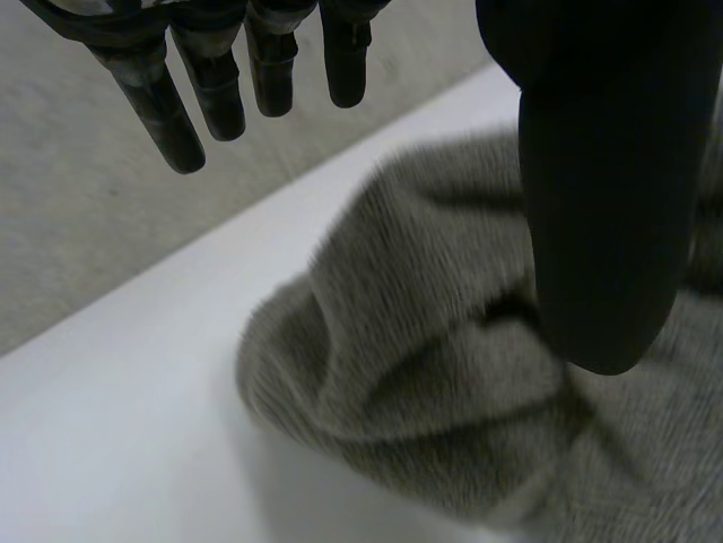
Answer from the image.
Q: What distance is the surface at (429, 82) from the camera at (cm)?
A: 69.8
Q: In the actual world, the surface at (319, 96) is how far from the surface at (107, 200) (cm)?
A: 30.3
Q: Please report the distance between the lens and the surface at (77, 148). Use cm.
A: 49.1
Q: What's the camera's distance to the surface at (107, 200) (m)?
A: 0.520
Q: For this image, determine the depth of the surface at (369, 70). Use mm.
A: 641
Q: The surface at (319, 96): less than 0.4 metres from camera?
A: No
